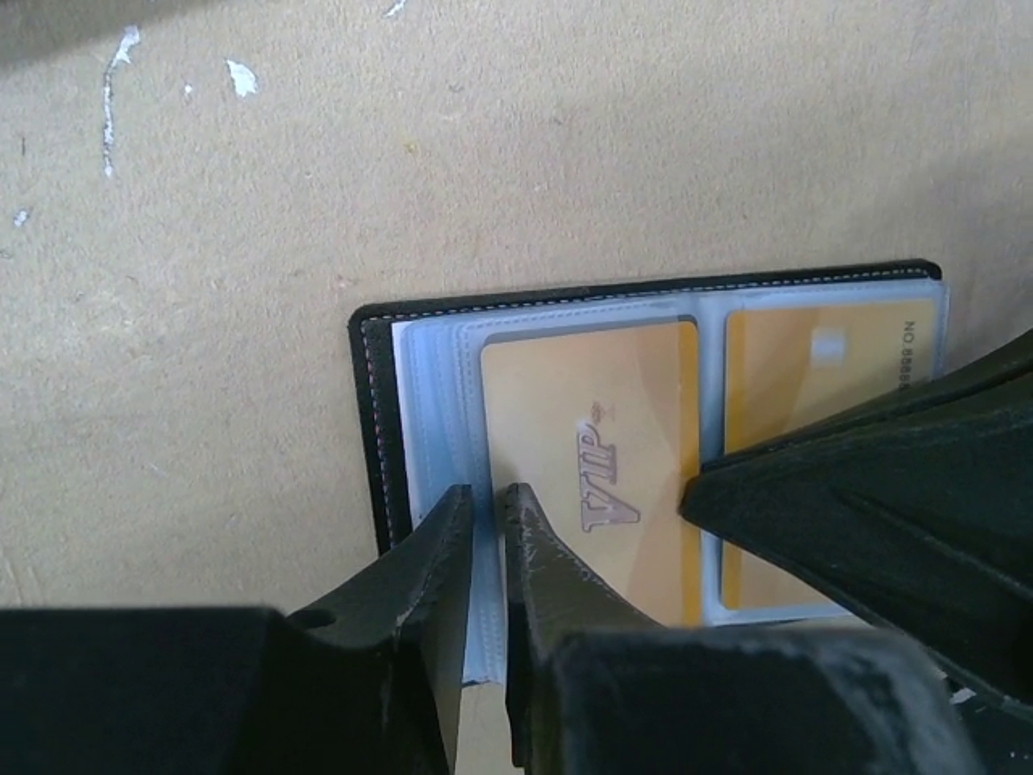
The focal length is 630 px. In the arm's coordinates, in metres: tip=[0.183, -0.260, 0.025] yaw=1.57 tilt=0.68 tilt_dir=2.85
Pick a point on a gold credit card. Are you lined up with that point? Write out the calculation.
Gold credit card: at (593, 410)
Spot straight below the gripper: (479, 479)
Offset right in the image: about 0.027 m
Offset up in the image: about 0.019 m
Image right, in the arm's axes = (cos(yaw), sin(yaw)) = (cos(1.57), sin(1.57)) = (0.001, 1.000)
Image up, in the arm's axes = (-sin(yaw), cos(yaw)) = (-1.000, 0.001)
Move = offset right * image right + offset up * image up = 0.027 * (0.001, 1.000) + 0.019 * (-1.000, 0.001) = (-0.019, 0.027) m
Target = tip + move = (0.183, -0.260) + (-0.019, 0.027) = (0.164, -0.233) m
Distance to move = sqrt((-0.019)^2 + 0.027^2) = 0.033 m
Lined up (within 0.02 m)? 0.033 >= 0.02, so no
